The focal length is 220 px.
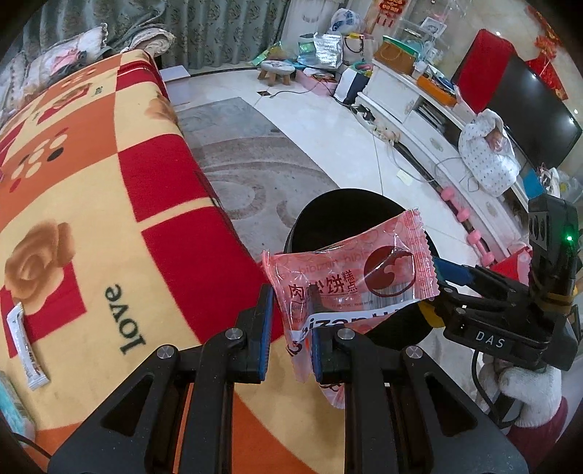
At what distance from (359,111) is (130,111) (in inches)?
62.81

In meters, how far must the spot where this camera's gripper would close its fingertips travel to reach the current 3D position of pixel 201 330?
0.073

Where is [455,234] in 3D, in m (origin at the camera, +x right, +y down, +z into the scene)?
(0.982, -0.024, 1.063)

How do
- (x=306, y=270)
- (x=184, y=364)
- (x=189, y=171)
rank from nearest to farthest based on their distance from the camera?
(x=184, y=364) < (x=306, y=270) < (x=189, y=171)

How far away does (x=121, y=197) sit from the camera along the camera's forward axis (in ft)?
0.594

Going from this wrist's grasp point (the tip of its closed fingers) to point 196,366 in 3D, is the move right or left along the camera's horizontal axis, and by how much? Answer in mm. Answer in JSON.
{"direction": "left", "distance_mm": 32}

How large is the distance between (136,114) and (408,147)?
1551mm

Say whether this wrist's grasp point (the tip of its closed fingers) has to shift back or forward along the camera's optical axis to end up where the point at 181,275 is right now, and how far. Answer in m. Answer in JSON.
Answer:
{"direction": "forward", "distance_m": 0.032}

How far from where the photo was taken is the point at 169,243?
173 mm

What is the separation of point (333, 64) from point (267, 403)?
2.047m

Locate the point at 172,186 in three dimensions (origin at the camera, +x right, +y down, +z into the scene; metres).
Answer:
(-0.118, -0.053, 0.202)

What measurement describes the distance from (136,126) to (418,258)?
1.188 ft

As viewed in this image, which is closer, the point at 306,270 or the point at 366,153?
the point at 306,270

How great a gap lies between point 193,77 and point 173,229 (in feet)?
6.237

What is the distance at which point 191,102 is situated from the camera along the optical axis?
1136 mm

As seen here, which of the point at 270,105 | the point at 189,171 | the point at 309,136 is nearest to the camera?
the point at 189,171

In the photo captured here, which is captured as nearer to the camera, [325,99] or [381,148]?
[381,148]

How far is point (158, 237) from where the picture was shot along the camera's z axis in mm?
172

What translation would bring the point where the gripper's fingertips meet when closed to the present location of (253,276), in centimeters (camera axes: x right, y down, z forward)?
(-2.9, -0.4, 5.2)

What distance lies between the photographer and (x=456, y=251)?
3.259 feet

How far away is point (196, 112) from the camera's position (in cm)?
108.1

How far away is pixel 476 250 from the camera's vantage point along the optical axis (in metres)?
1.042

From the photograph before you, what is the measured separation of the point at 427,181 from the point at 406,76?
736 millimetres

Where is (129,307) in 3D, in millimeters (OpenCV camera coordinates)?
(-125, 54, 138)

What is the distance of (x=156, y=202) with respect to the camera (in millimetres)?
188

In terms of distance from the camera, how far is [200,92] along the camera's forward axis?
1227mm

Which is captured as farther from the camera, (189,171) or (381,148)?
(381,148)
